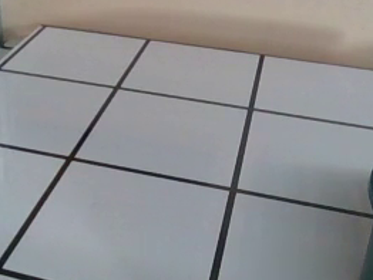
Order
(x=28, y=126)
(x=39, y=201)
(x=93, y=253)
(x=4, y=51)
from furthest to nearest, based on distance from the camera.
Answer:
1. (x=4, y=51)
2. (x=28, y=126)
3. (x=39, y=201)
4. (x=93, y=253)

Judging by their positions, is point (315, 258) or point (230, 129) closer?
point (315, 258)

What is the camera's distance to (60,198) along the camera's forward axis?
305 mm

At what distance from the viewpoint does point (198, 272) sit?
269mm

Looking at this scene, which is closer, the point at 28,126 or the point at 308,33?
the point at 28,126

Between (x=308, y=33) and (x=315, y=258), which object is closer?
(x=315, y=258)

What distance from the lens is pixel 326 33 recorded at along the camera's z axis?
0.49m

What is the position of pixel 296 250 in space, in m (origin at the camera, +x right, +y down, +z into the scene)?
(0.054, 0.056, 0.289)

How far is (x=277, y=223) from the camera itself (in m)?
0.31

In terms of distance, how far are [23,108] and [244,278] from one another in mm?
203

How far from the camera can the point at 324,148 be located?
0.38m

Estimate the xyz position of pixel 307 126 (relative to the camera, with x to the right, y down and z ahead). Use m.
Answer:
(0.080, -0.008, 0.396)

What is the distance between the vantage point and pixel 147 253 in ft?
0.91

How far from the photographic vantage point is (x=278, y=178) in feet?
1.12

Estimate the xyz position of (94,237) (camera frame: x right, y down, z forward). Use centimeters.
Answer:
(-4.7, 5.0, 28.1)

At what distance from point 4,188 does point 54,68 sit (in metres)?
0.16

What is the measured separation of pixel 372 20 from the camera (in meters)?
0.47

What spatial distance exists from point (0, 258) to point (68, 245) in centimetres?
3.4

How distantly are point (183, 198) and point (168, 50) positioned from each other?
0.21 m

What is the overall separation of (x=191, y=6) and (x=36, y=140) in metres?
0.21

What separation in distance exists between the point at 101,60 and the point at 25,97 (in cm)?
8.7

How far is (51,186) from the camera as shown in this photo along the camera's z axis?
0.32m

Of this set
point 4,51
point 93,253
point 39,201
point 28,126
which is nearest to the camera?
point 93,253
